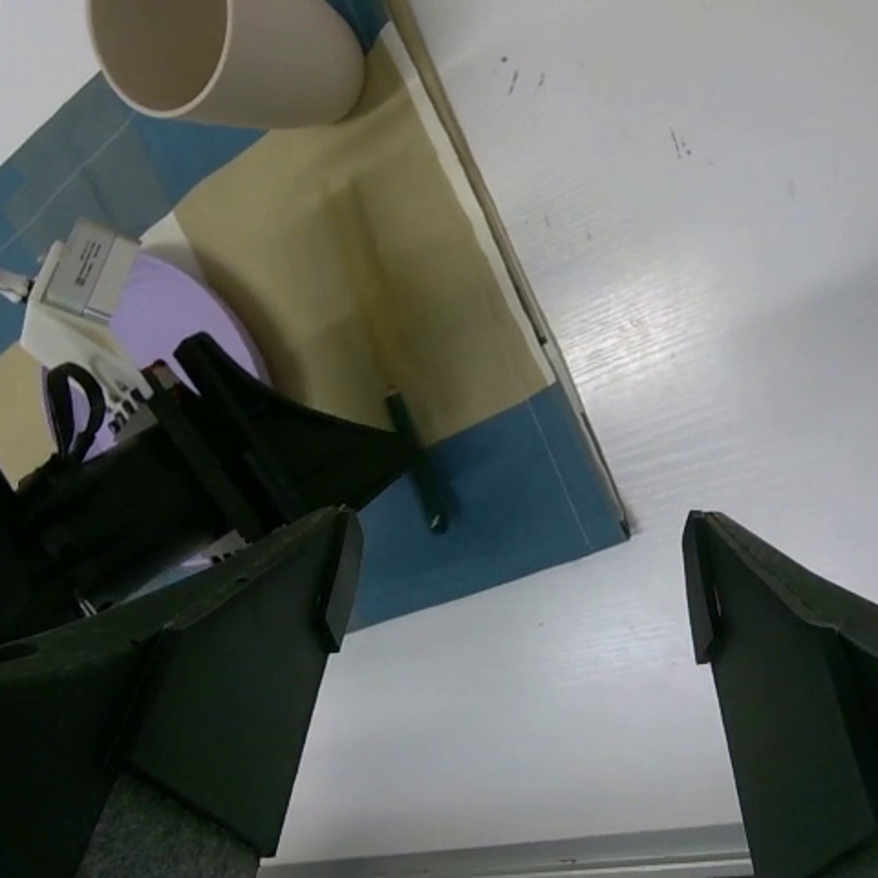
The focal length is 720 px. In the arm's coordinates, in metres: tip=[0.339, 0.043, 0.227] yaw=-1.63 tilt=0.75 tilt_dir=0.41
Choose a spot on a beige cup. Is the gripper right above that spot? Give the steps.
Beige cup: at (231, 63)
Where the gripper would land: (715, 385)
Error right in the picture ≈ -0.175 m
Error up in the picture ≈ 0.134 m
Picture right, in the arm's axes = (cos(yaw), sin(yaw)) = (cos(-1.63), sin(-1.63)) = (-0.059, -0.998)
Picture up, in the arm's axes = (-sin(yaw), cos(yaw)) = (0.998, -0.059)
Move = error right × picture right + error up × picture up = -0.175 × (-0.059, -0.998) + 0.134 × (0.998, -0.059) = (0.144, 0.167) m
Target = tip + move = (0.339, 0.043) + (0.144, 0.167) = (0.483, 0.210) m
Distance to move = √(0.144² + 0.167²) = 0.221 m
Lined up (within 0.02 m)? 0.221 ≥ 0.02, so no
